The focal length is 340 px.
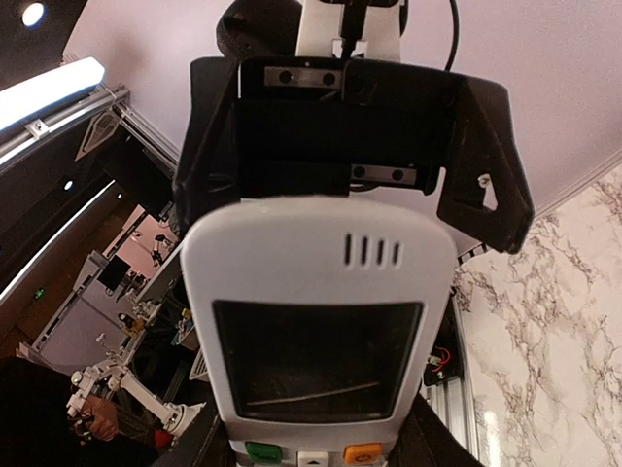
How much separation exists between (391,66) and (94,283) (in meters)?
3.709

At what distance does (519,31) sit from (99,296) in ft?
12.517

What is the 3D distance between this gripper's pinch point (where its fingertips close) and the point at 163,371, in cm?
312.0

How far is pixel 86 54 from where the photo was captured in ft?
1.795

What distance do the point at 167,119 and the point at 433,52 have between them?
51.7 cm

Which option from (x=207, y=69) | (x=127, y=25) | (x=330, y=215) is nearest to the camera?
(x=330, y=215)

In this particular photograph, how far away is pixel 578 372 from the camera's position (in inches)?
12.02

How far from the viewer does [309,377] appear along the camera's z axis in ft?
0.204

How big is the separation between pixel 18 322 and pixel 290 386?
4.995 meters

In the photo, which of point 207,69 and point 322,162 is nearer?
point 207,69

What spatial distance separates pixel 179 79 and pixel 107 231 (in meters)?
4.357

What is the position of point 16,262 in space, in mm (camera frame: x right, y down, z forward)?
(-3506, 380, 3034)

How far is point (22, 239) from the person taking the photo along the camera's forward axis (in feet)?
10.094

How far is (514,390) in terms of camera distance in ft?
1.201

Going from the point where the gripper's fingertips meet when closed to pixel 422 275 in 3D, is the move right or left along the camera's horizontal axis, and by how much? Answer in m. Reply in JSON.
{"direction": "right", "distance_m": 0.017}

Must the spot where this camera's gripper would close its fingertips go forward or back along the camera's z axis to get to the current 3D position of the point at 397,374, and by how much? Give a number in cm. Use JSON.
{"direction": "back", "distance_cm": 3.2}

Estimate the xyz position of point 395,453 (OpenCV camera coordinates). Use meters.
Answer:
(0.027, 0.065, 0.081)

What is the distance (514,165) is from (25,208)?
453.3cm

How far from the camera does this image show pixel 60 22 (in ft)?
5.772

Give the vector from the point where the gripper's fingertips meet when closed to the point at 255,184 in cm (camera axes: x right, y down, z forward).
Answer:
(-2.5, -7.3, 6.2)

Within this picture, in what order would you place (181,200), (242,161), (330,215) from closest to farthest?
(330,215), (181,200), (242,161)

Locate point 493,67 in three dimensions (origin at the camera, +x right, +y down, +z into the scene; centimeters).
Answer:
(32.3, -27.8, 46.3)

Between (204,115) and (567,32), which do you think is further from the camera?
(567,32)

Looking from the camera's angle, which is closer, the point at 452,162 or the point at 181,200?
the point at 181,200

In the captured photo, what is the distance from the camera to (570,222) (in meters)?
0.459

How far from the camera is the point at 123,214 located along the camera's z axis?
14.344ft

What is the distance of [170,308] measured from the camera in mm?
2912
